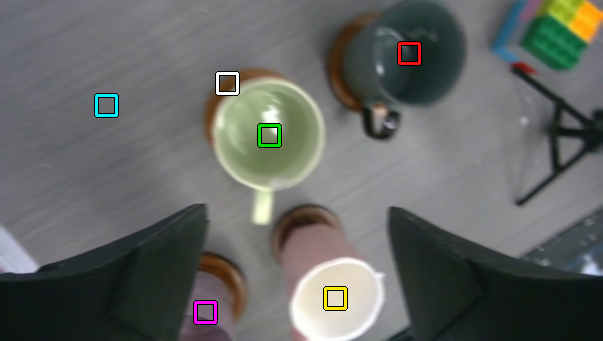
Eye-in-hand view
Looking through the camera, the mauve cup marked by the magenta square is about 27.6 cm away.
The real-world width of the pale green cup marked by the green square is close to 8.7 cm.
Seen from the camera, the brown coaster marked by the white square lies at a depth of 31.4 cm.
